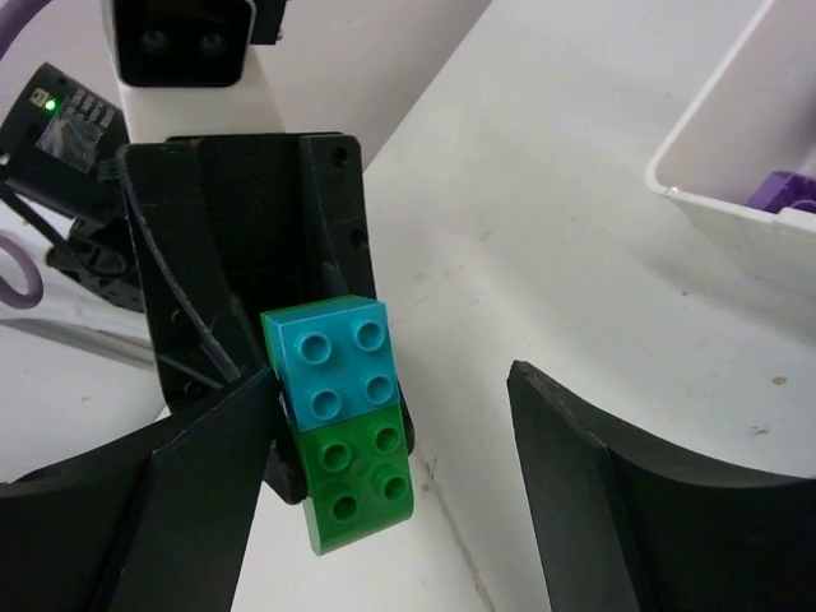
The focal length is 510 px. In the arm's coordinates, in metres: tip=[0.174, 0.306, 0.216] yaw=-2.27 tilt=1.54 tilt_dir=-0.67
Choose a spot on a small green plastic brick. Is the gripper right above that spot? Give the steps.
Small green plastic brick: at (355, 458)
Going straight down, the gripper lands at: (392, 374)
Error right in the image: about -0.020 m
Error up in the image: about -0.018 m
Image right, in the arm's axes = (cos(yaw), sin(yaw)) = (cos(-2.27), sin(-2.27)) = (-0.644, -0.765)
Image up, in the arm's axes = (-sin(yaw), cos(yaw)) = (0.765, -0.644)
Move = error right * image right + error up * image up = -0.020 * (-0.644, -0.765) + (-0.018) * (0.765, -0.644) = (-0.001, 0.027) m
Goal = tip + move = (0.174, 0.306) + (-0.001, 0.027) = (0.173, 0.333) m
Distance to move = sqrt((-0.001)^2 + 0.027^2) = 0.027 m
Lined up (within 0.02 m)? 0.027 >= 0.02, so no
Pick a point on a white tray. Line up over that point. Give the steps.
White tray: at (749, 126)
Going straight down, the gripper lands at: (392, 374)
Error right in the image: about 0.118 m
Error up in the image: about 0.149 m
Image right, in the arm's axes = (cos(yaw), sin(yaw)) = (cos(-2.27), sin(-2.27)) = (-0.644, -0.765)
Image up, in the arm's axes = (-sin(yaw), cos(yaw)) = (0.765, -0.644)
Move = error right * image right + error up * image up = 0.118 * (-0.644, -0.765) + 0.149 * (0.765, -0.644) = (0.038, -0.186) m
Goal = tip + move = (0.174, 0.306) + (0.038, -0.186) = (0.212, 0.120) m
Distance to move = sqrt(0.038^2 + (-0.186)^2) = 0.190 m
Lined up before the move (within 0.02 m)? 0.190 >= 0.02, so no
